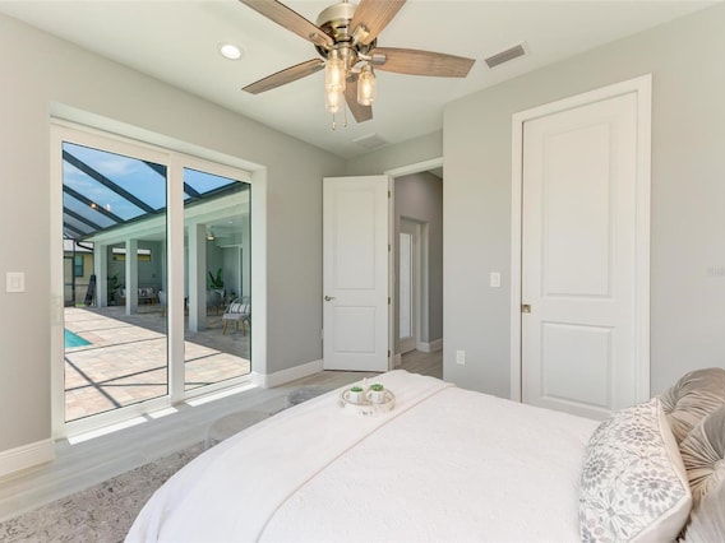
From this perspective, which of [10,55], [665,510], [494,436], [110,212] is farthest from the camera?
[110,212]

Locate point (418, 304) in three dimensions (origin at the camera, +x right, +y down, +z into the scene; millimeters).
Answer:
(853, 510, 5398)

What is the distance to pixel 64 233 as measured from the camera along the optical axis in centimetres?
239

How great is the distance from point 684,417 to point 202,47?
312 centimetres

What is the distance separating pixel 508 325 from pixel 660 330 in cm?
92

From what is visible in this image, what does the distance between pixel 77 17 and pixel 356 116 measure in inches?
70.3

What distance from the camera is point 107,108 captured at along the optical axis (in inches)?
92.6

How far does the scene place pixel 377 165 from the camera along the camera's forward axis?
4.29 m

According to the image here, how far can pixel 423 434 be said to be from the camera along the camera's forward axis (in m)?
1.30

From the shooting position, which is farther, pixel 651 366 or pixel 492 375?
pixel 492 375

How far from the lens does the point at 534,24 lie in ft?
7.29

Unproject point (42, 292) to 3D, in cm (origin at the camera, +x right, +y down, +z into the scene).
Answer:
(-204, 13, 207)

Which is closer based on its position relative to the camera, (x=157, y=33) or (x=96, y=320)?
(x=157, y=33)

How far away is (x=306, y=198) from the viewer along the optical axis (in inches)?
159

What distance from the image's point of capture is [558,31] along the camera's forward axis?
2292 mm

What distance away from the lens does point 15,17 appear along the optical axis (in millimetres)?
1952

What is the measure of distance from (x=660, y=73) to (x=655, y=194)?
0.77 m

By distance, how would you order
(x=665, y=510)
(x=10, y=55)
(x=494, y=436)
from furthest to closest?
1. (x=10, y=55)
2. (x=494, y=436)
3. (x=665, y=510)

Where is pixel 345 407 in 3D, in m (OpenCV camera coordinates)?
(-0.08, 0.58, 1.46)

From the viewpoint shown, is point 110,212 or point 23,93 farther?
point 110,212

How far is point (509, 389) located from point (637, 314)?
1.04 m

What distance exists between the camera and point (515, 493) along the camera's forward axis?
37.8 inches

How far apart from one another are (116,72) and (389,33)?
6.49 feet
